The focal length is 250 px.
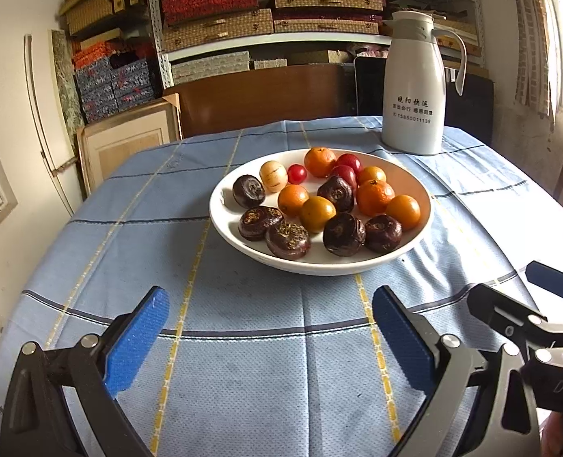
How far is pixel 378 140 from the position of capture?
496 millimetres

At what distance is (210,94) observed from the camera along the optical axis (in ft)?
3.418

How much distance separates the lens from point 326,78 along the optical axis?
104.5 centimetres

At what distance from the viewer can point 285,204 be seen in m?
0.269

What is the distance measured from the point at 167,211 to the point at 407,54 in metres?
0.508

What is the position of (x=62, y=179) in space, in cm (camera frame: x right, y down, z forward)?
(-118.7, -25.8, 94.9)

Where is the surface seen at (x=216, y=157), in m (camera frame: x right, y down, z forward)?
(-0.132, -0.145, 0.484)

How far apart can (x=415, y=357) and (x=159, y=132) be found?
1.273 metres

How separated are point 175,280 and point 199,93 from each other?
1.107 meters

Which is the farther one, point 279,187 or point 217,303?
point 279,187

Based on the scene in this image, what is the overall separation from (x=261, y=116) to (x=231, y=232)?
3.374 feet

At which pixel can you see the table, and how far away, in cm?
(144, 237), 29.1 cm

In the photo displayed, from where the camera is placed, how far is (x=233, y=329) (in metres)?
0.188

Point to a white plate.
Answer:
(233, 237)

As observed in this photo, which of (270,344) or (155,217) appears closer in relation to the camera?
(270,344)

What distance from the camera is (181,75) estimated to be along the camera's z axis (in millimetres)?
1007

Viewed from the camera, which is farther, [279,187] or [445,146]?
[445,146]

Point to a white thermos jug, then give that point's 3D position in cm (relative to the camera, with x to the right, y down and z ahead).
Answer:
(413, 86), at (25.3, -26.2, 36.7)

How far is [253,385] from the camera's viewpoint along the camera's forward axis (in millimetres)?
149

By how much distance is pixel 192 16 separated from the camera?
2.458ft
